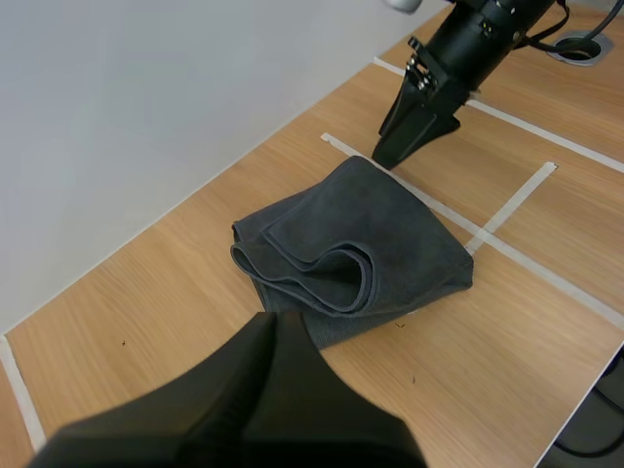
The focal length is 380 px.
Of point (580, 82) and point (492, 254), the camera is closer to point (492, 254).
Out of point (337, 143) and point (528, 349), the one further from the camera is point (337, 143).
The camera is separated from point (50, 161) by 35 cm.
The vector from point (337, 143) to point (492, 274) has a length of 25 cm.
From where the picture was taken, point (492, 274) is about 37 cm away.
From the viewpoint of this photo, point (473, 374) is 32 cm away.
